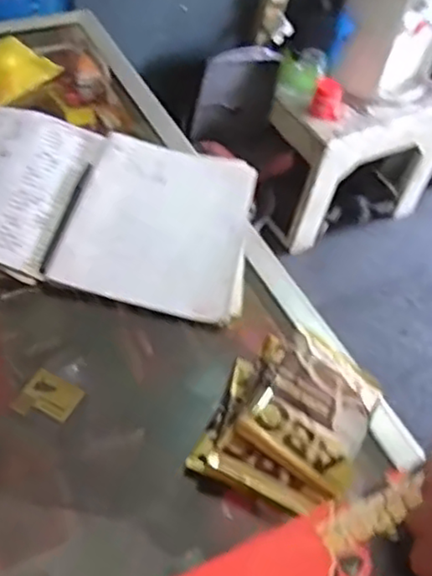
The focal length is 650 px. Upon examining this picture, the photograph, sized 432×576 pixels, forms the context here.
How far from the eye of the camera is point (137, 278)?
566 mm

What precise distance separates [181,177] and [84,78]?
296 mm

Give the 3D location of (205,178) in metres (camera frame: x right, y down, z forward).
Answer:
(-0.013, -0.110, 0.670)

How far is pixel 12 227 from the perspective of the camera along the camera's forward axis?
1.863 feet

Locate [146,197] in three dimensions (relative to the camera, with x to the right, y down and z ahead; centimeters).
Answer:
(-7.0, -8.8, 63.3)

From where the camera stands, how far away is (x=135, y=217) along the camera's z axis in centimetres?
61.2

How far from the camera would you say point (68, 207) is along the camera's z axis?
60.7 centimetres

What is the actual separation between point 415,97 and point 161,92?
735 mm

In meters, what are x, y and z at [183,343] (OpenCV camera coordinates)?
(-0.034, 0.056, 0.648)

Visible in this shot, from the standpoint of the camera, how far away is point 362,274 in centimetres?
203.1

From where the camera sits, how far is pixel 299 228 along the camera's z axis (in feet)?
6.452

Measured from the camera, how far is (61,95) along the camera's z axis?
0.856 meters

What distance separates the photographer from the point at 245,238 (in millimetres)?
622

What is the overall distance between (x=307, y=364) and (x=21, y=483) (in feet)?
1.953

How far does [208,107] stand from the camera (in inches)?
69.67

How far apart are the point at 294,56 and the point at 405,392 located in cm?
93.5
